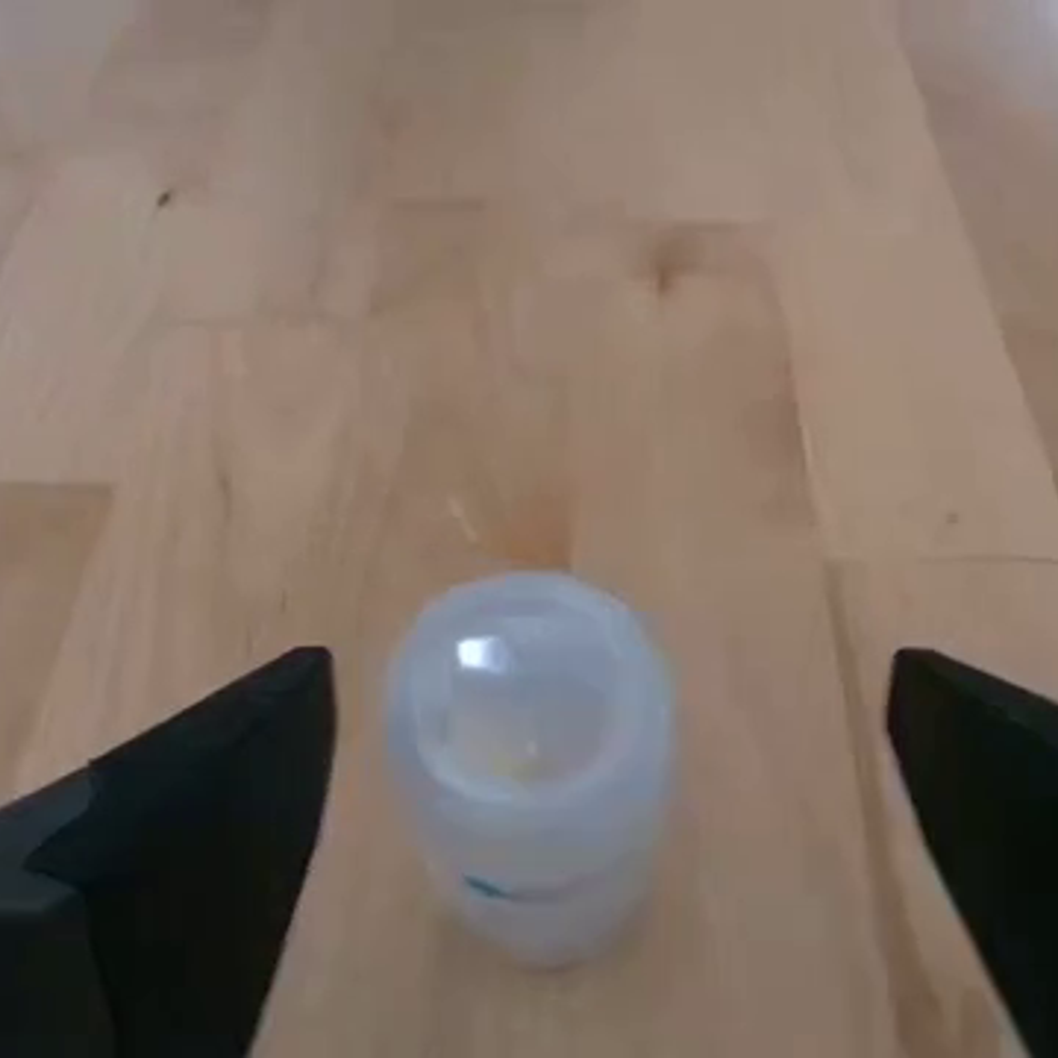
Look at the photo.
Ignore everything else; how wide is the bottle at 527,674? A rough figure will do. Spell it out.

Three centimetres.

